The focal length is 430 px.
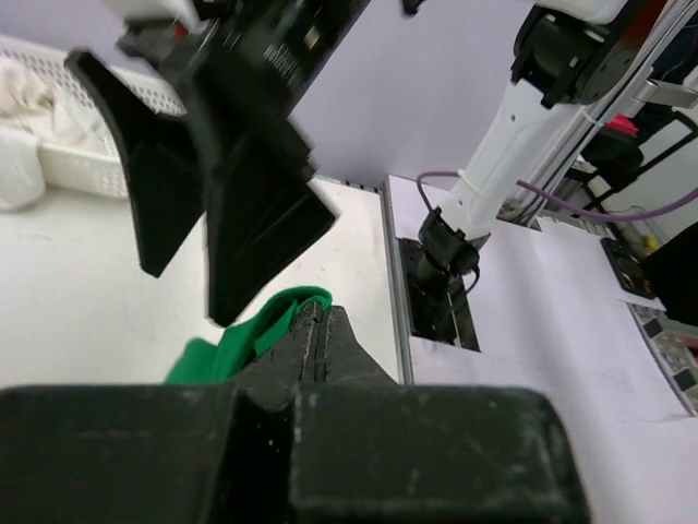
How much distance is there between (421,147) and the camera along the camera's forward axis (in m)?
0.832

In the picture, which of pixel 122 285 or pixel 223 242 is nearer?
pixel 223 242

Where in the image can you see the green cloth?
(262,328)

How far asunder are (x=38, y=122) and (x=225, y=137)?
593mm

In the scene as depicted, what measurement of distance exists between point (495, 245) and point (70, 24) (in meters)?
0.820

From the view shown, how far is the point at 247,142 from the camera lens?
6.58 inches

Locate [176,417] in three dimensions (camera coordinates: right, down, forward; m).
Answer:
(-0.013, 0.012, 0.033)

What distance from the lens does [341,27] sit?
22.0cm

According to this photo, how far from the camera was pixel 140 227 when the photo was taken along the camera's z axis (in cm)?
23.7

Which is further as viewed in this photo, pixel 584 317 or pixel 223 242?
pixel 584 317

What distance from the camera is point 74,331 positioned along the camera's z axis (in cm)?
46.1

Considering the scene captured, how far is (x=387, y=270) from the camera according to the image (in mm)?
684

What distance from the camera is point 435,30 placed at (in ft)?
2.214

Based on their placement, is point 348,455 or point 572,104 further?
point 572,104

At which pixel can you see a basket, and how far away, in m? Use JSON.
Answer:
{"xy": [82, 164], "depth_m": 0.540}

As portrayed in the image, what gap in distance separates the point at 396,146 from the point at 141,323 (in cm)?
56.0

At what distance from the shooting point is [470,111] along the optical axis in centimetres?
77.6

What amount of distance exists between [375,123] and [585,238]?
0.554m

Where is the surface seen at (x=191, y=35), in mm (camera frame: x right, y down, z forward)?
(-56, -86, 158)
